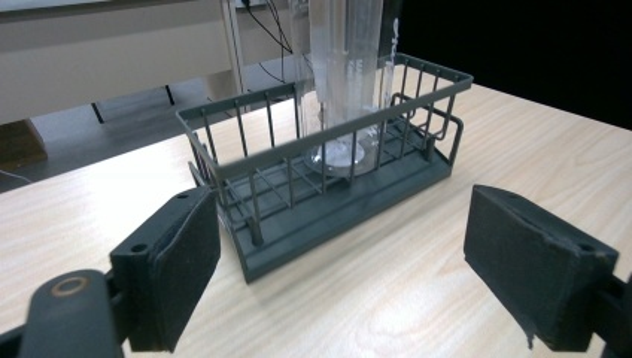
depth of the point at <383, 322>: 21 centimeters
depth of the point at <42, 85>: 131 centimeters
depth of the point at <492, 130>: 41 centimeters
depth of the point at <118, 27>: 134 centimeters
depth of the point at <115, 220>: 30 centimeters
depth of the point at <371, 75>: 22 centimeters
range the point at <605, 149> to the point at <118, 27>: 163 centimeters
the point at <42, 85> to the point at <383, 322> straight line: 167 centimeters
